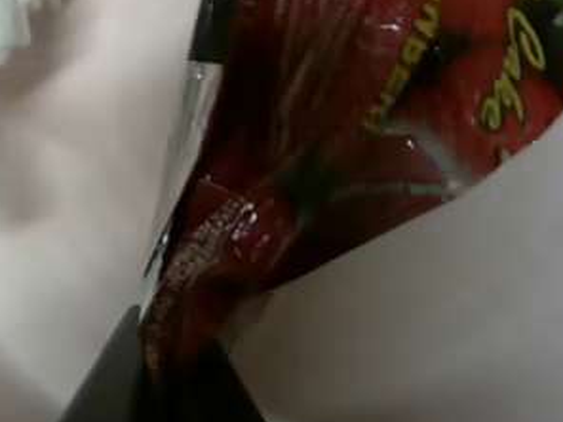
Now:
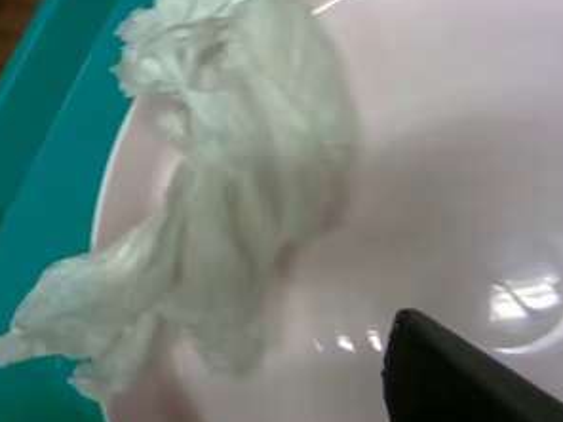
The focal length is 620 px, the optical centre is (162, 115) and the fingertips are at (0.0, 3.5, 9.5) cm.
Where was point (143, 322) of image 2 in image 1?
out of view
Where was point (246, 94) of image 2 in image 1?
out of view
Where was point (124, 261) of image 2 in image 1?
out of view
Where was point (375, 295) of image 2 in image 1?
[140, 122]
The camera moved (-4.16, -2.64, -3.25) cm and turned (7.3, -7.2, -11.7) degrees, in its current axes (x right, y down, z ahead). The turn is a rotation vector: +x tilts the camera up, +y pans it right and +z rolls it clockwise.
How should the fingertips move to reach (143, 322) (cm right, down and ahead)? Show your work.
Match in image 1: out of view, so can't triangulate
Depth ~ 14.3 cm
Right of the camera = (x - centre x) * depth / focal length = (143 - 162) * 14.3 / 620 = -0.4 cm
Down from the camera = (y - centre y) * depth / focal length = (322 - 115) * 14.3 / 620 = 4.8 cm
Offset = (right, down, depth) - fingertips = (-0.4, 4.8, 14.3) - (0.0, 3.5, 9.5) = (-0.4, 1.3, 4.8) cm
Is that point where the fingertips would close? no
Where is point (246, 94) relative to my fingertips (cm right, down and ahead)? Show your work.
Match in image 1: out of view, so can't triangulate
Depth ~ 13.4 cm
Right of the camera = (x - centre x) * depth / focal length = (246 - 162) * 13.4 / 620 = 1.8 cm
Down from the camera = (y - centre y) * depth / focal length = (94 - 115) * 13.4 / 620 = -0.5 cm
Offset = (right, down, depth) - fingertips = (1.8, -0.5, 13.4) - (0.0, 3.5, 9.5) = (1.8, -4.0, 3.9) cm
Is that point where the fingertips would close? no
